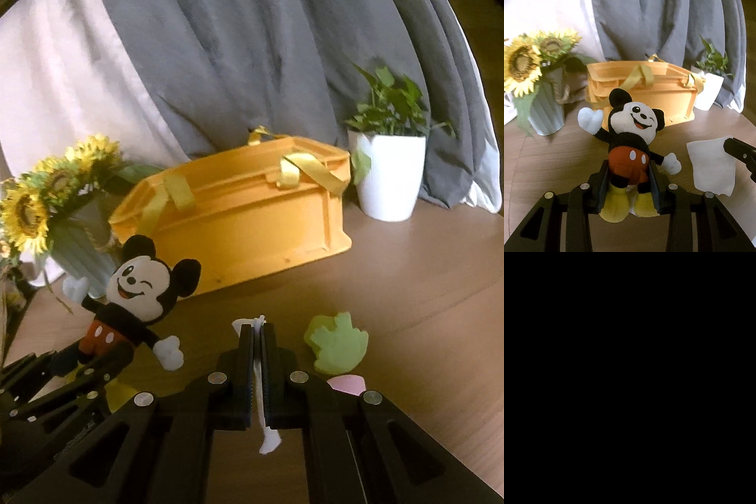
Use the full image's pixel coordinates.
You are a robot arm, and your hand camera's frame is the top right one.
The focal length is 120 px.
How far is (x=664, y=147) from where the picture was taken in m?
0.27

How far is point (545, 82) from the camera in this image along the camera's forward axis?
7.82 inches

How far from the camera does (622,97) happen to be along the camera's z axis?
0.17 m

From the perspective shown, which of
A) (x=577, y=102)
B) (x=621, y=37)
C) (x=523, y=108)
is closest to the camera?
(x=523, y=108)

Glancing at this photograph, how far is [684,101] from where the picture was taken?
0.997 ft

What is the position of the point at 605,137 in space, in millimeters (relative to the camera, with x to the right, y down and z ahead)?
(-25, 12, 125)

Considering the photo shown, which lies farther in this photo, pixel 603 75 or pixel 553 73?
pixel 603 75

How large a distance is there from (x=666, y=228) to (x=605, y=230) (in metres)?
0.09

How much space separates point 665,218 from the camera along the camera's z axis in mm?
148

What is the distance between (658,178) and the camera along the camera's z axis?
9.1 centimetres

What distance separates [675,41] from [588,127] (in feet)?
1.43

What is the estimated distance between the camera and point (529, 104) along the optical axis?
14.2 cm

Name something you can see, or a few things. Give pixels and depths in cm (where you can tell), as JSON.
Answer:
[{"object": "cloth", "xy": [711, 166]}, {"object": "doll", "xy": [632, 148], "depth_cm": 11.6}]

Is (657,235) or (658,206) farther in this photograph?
(657,235)

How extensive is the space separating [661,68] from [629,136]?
1.195 feet

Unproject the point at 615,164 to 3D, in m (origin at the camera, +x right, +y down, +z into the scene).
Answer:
(-0.013, 0.034, 0.105)

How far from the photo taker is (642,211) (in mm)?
88

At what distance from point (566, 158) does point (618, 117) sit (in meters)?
0.17
